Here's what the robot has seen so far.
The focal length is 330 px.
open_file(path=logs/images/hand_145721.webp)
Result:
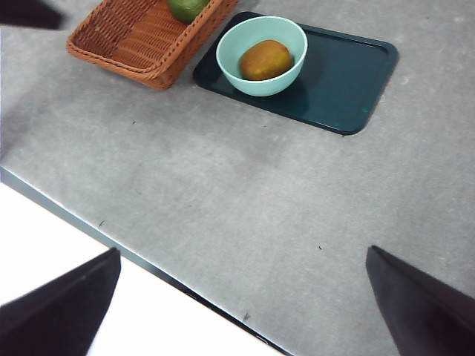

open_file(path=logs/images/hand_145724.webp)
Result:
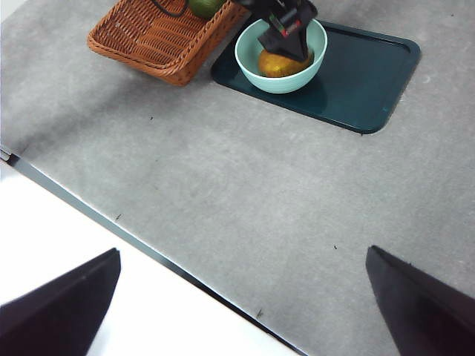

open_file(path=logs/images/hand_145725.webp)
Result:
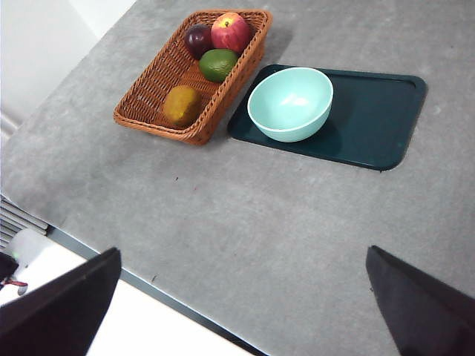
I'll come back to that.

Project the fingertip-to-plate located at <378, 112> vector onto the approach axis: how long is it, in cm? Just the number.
37.0
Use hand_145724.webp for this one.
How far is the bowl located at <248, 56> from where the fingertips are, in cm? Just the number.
39.4
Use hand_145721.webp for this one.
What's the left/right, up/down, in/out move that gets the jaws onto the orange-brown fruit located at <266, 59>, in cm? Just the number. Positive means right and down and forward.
[+3.0, -5.6, +36.9]
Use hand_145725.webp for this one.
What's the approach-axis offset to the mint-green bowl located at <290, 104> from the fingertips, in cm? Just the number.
42.3
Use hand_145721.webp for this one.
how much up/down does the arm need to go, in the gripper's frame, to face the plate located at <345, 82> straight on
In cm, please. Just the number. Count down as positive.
-2.6
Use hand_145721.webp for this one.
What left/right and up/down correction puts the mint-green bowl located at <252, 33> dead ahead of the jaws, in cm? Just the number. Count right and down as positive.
[+1.3, -9.0]
